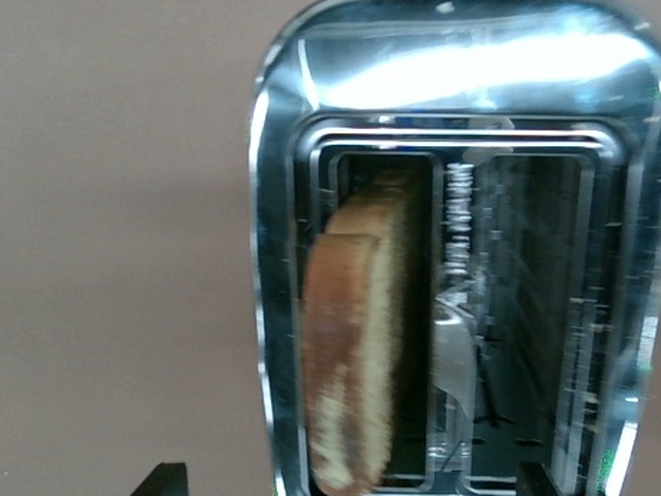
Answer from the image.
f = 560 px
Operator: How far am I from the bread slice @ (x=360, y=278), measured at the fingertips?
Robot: About 6 cm from the bread slice @ (x=360, y=278).
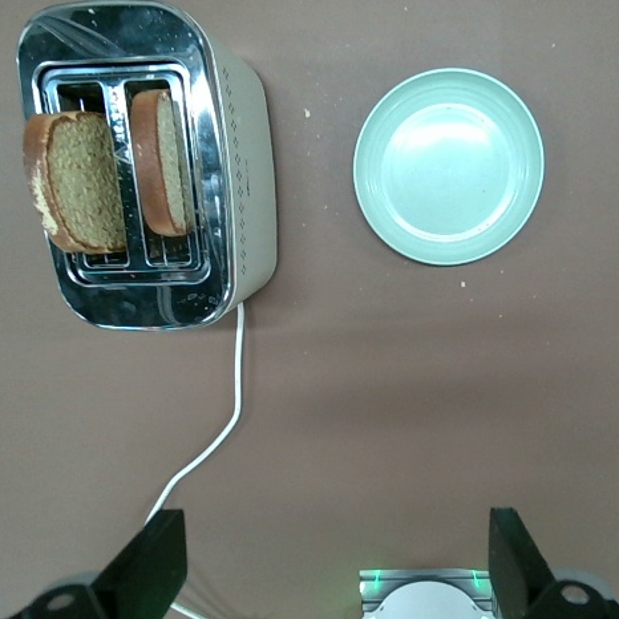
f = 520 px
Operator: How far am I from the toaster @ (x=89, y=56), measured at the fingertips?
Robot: About 39 cm from the toaster @ (x=89, y=56).
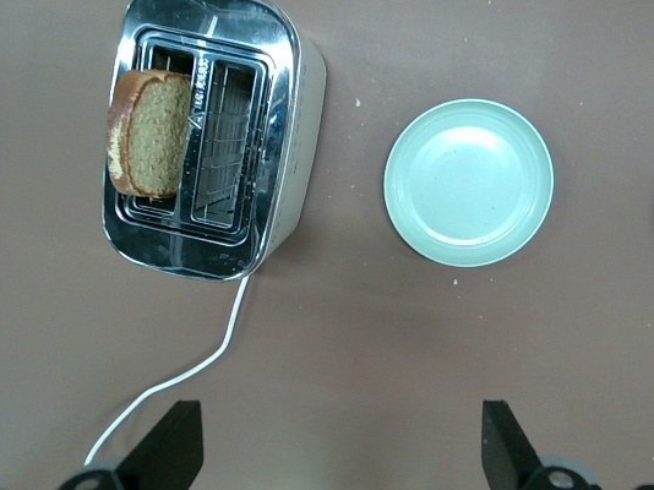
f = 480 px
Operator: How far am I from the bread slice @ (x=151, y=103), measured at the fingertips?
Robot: About 31 cm from the bread slice @ (x=151, y=103).
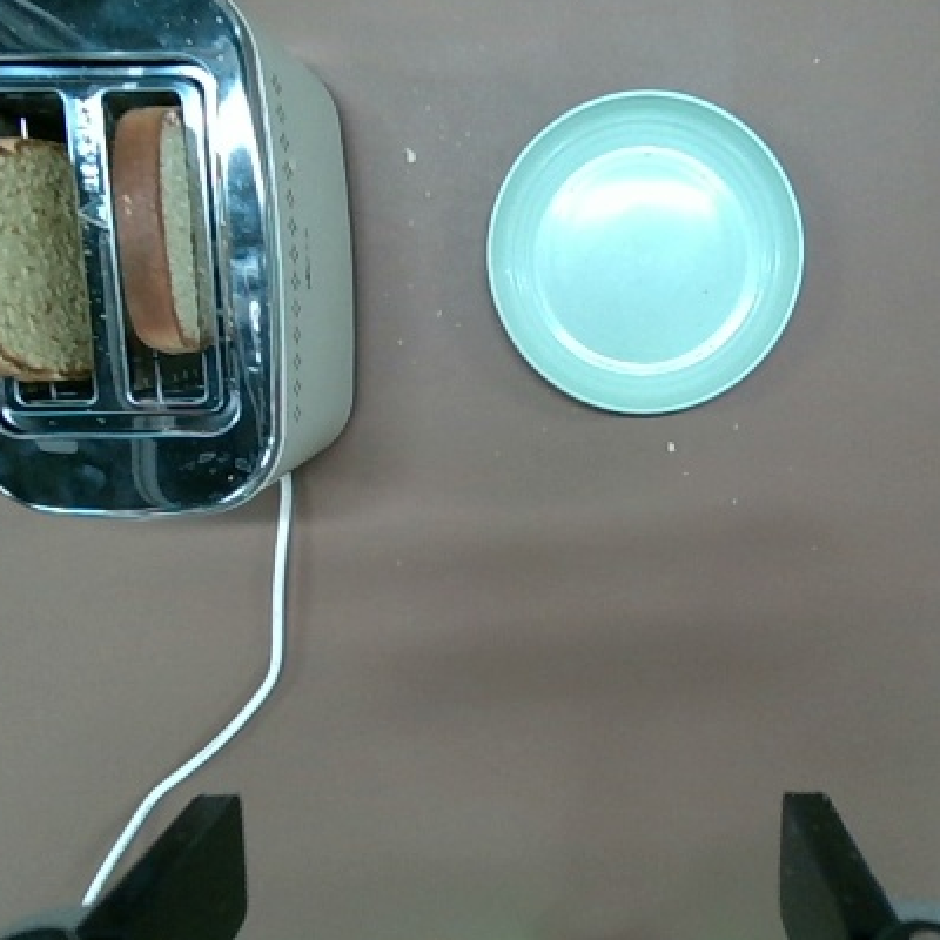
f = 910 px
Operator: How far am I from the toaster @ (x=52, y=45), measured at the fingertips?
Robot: About 40 cm from the toaster @ (x=52, y=45).
